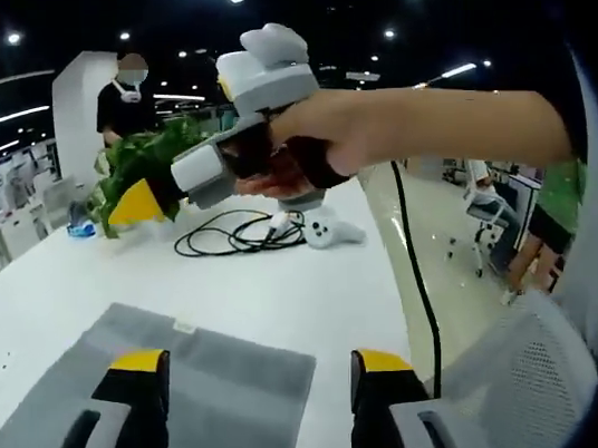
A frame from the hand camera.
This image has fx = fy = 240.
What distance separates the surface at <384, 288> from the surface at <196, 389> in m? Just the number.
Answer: 0.321
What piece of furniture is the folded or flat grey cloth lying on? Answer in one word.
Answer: Table
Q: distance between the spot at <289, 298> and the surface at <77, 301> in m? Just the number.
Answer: 0.410
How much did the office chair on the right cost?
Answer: The photo doesn't show what the chair cost, so I can't tell.
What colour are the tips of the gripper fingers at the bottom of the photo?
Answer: Yellow
